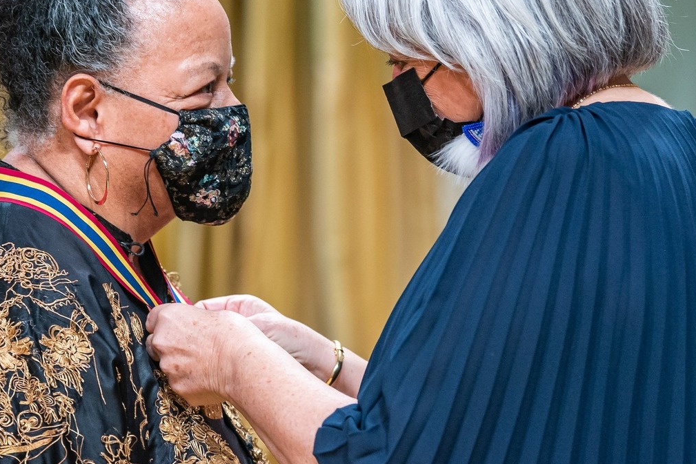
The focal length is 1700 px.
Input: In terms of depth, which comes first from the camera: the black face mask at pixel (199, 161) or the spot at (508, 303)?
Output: The spot at (508, 303)
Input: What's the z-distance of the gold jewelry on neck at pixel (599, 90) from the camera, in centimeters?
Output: About 124.9 cm
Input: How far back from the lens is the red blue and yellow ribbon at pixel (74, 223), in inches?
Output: About 54.3 in
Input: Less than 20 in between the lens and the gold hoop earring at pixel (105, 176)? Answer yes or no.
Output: No
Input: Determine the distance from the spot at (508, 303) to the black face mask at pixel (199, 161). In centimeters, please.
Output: About 35.5 cm
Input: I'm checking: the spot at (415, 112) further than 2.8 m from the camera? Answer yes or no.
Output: No
